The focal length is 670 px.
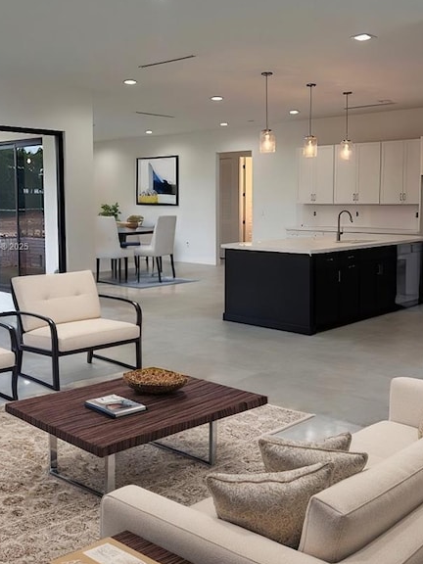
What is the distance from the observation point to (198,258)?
1371 centimetres

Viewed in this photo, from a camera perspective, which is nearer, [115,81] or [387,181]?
[115,81]

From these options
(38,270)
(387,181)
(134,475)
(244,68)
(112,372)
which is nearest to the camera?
(134,475)

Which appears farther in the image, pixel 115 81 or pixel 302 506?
pixel 115 81

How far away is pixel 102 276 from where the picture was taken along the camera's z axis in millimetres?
11535

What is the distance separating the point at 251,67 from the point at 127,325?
3.34 m

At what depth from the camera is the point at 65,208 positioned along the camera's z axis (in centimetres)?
812

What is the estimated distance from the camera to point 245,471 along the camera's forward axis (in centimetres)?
341

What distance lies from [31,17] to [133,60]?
1.64m

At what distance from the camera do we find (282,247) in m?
7.12

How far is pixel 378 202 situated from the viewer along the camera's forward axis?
1007 cm

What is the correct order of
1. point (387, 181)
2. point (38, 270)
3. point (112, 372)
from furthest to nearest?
point (387, 181) → point (38, 270) → point (112, 372)

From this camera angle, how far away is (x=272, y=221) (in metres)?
12.3

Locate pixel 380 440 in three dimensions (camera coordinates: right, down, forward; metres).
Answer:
(0.71, 0.66, 2.86)

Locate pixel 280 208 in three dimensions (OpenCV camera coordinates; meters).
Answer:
(1.26, -1.35, 12.18)

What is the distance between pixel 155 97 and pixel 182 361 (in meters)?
4.61

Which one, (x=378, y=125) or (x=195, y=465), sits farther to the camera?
(x=378, y=125)

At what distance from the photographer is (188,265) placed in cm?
1333

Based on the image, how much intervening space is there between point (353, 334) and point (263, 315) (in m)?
0.97

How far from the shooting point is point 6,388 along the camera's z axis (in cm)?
498

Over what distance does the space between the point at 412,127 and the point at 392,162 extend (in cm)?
83

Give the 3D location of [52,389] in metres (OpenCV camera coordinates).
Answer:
(-1.15, 0.77, 4.88)

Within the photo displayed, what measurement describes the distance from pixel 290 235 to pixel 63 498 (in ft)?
29.0
